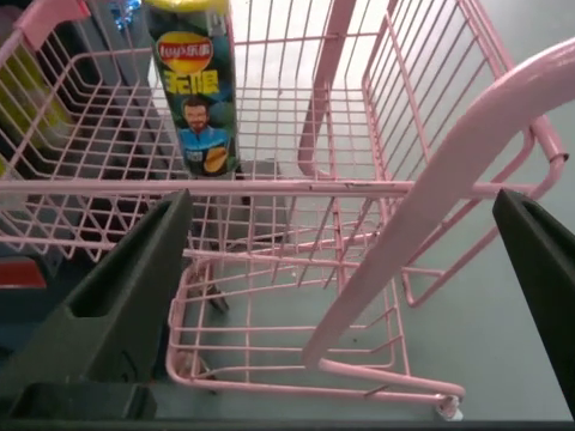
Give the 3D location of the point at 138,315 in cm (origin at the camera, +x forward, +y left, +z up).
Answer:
(8.8, 3.2, -2.2)

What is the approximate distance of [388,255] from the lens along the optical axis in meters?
0.249

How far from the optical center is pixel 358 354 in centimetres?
85.8

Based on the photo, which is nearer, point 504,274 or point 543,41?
point 504,274

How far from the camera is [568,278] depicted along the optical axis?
8.1 cm

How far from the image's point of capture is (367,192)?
0.233 metres

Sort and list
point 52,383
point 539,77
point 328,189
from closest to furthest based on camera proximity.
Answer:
point 52,383, point 539,77, point 328,189

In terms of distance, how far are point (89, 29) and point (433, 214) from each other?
500 millimetres

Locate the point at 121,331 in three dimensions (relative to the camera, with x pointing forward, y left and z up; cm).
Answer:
(8.0, 3.3, -2.3)

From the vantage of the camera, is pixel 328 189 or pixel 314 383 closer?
pixel 328 189

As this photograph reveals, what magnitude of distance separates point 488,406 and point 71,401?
0.952 meters

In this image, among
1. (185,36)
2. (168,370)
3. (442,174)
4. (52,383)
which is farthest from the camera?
(168,370)

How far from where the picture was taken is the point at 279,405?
2.530 ft

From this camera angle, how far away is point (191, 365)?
763mm

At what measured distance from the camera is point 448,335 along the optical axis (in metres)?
0.902

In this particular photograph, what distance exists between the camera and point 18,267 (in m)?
0.498

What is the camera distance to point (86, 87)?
21.13 inches

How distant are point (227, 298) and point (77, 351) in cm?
81.8

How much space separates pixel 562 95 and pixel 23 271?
56.8 centimetres

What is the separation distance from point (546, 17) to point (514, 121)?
205.3 cm

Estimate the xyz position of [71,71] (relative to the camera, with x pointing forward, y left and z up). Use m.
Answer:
(0.515, 0.274, 0.183)

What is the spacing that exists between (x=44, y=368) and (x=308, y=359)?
0.437 metres

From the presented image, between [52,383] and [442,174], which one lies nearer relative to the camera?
[52,383]
